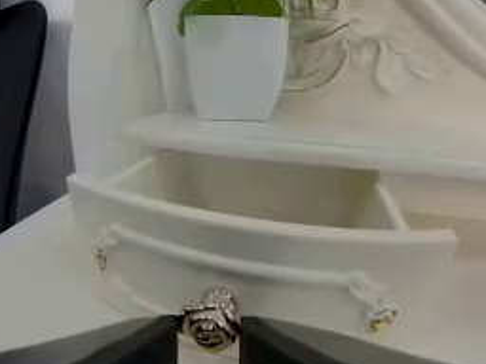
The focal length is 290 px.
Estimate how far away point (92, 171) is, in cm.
24.1
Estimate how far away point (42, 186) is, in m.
0.497
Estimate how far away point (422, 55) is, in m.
0.214
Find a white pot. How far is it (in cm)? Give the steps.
Pixel: (236, 55)
Opposite edges: (186, 68), (285, 68)
Apparent size = 285 - 186 = 99 px
Physical size: about 6.3 cm
Depth = focal length * physical size / apparent size = 290 * 6.3 / 99 = 18.5 cm
